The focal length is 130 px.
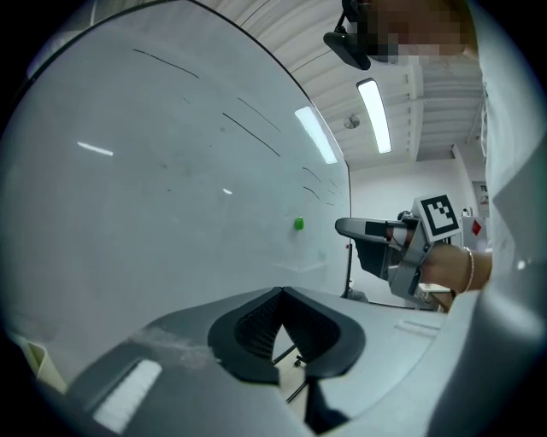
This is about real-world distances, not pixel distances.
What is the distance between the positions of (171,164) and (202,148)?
42 mm

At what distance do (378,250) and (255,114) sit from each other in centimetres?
29.9

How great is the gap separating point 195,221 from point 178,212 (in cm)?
2.0

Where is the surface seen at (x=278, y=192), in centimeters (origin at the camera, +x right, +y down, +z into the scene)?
(0.4, -5.2, 23.4)

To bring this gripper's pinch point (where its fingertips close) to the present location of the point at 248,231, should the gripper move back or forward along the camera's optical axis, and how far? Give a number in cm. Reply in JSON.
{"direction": "forward", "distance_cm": 7.4}

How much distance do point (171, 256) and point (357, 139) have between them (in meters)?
2.098

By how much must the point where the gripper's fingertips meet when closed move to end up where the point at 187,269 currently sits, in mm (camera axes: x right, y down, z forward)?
(-104, 0, 10)

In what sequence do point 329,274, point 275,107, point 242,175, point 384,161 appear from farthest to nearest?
1. point 384,161
2. point 329,274
3. point 275,107
4. point 242,175

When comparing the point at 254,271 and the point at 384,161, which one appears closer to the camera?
the point at 254,271

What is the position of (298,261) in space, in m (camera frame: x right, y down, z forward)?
(0.052, 0.095, 0.286)

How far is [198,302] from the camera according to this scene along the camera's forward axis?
0.125 m

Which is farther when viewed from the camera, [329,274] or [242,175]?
[329,274]

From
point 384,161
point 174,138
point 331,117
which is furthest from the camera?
point 384,161

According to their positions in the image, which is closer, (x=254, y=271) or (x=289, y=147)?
(x=254, y=271)

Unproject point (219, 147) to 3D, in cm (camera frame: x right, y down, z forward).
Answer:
(-7.4, -9.6, 14.7)

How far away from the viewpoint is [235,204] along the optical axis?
0.168 metres

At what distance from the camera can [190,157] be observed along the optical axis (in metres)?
0.121

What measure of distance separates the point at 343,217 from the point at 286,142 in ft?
1.569

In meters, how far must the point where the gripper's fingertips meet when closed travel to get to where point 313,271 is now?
0.270

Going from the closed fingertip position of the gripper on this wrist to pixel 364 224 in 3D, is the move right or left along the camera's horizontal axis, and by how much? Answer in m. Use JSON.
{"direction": "right", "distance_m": 0.116}

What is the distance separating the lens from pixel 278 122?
0.780 feet

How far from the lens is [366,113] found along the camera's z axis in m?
1.033

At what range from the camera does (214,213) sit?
147 mm

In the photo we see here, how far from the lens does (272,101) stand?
0.736 feet

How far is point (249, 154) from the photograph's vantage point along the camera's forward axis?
7.29 inches

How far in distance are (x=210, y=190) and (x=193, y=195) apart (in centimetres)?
2.2

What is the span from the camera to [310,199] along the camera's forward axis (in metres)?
0.333
